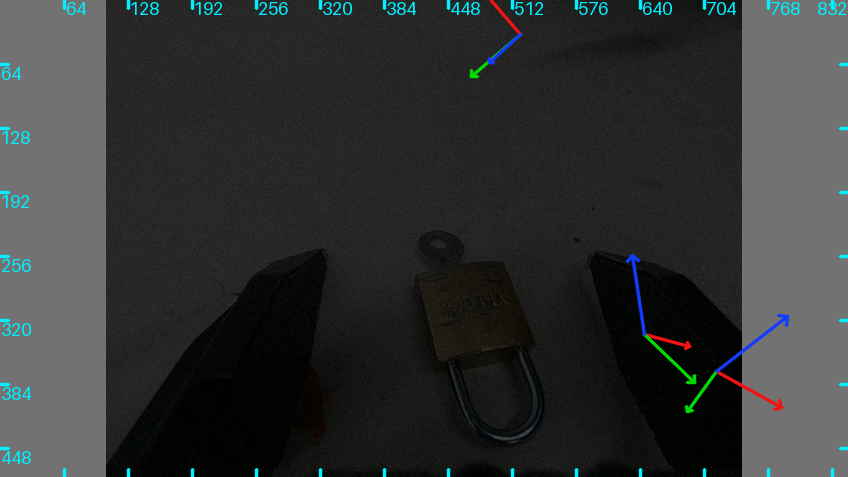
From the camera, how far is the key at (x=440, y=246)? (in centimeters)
approx. 11.1 centimetres
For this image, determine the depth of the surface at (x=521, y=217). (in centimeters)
approx. 11.9 centimetres
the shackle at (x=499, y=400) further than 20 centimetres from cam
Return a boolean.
false
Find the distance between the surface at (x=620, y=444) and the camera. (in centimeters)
approx. 8.2 centimetres
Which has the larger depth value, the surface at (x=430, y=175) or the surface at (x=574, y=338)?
the surface at (x=430, y=175)
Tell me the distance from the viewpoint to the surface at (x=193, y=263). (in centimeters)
approx. 10.0 centimetres
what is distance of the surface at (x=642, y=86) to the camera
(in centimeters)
approx. 16.7 centimetres
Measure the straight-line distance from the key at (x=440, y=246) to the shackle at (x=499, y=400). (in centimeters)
approx. 4.3 centimetres
